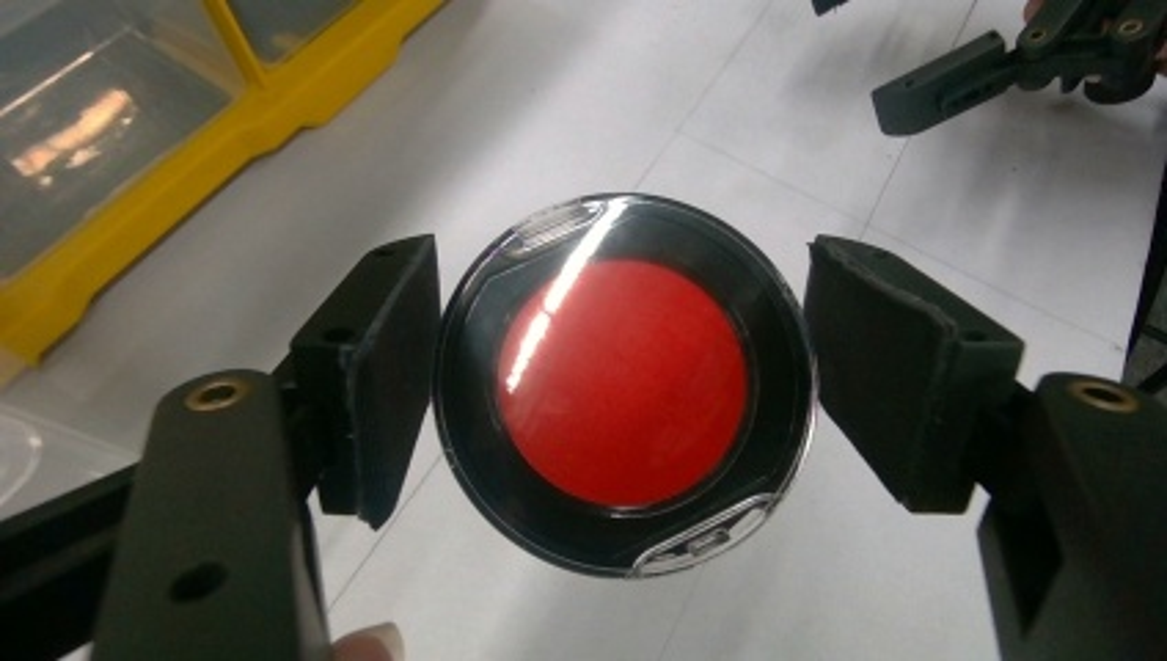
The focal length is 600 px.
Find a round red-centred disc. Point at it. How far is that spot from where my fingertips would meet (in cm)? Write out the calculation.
Where the fingertips would meet: pixel (609, 304), depth ≈ 10.8 cm
Round red-centred disc: pixel (620, 362), depth ≈ 8.9 cm
Ahead = object depth - fingertip depth = 8.9 - 10.8 = -1.9 cm
Right of the fingertips ≈ 0.1 cm
Down from the fingertips ≈ 0.9 cm
Distance = sqrt(ahead^2 + right^2 + down^2) = sqrt((-1.9)^2 + 0.1^2 + 0.9^2) = 2.1 cm
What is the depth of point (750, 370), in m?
0.090
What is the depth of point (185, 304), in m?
0.221
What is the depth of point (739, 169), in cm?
26.6
